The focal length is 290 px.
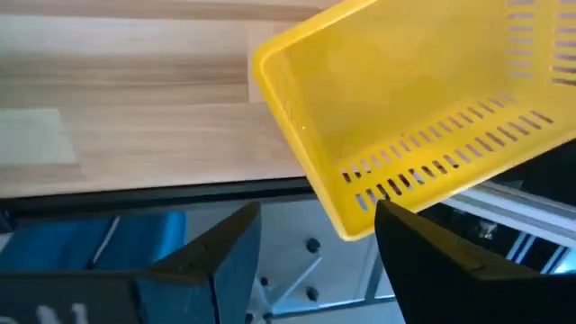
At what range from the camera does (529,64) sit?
192 mm

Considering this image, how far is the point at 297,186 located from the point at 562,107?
17.6cm

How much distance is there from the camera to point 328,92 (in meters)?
0.180

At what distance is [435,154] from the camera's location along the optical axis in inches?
7.44

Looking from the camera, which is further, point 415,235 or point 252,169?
point 252,169

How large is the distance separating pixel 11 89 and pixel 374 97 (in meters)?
0.202

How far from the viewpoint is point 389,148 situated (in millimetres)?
205

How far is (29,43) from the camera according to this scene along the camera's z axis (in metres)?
0.138

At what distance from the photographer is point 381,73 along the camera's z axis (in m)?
0.180

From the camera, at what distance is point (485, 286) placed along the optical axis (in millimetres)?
54

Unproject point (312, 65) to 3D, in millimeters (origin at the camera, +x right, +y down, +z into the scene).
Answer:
(11, -57, 169)

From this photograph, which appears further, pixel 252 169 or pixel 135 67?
pixel 252 169

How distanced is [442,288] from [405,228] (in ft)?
0.063

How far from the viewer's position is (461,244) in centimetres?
7.0

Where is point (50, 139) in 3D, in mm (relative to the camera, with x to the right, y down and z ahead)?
(-139, -14, 164)

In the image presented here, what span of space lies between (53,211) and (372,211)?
20.3 cm

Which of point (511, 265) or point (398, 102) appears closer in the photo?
point (511, 265)
